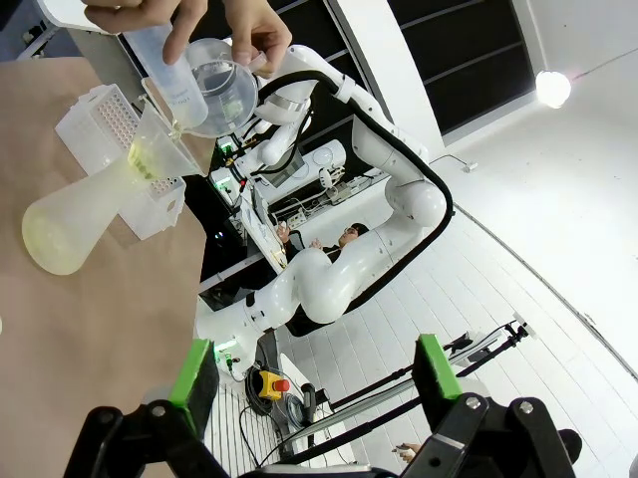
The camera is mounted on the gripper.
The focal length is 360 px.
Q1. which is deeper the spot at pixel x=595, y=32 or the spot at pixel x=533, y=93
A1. The spot at pixel x=533, y=93

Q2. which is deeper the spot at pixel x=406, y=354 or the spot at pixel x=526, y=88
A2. The spot at pixel x=526, y=88

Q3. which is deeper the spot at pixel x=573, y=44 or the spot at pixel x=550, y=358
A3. The spot at pixel x=573, y=44

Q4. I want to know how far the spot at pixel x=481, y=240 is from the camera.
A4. 3.01 meters

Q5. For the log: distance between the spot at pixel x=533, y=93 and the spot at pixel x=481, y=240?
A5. 3.04 meters

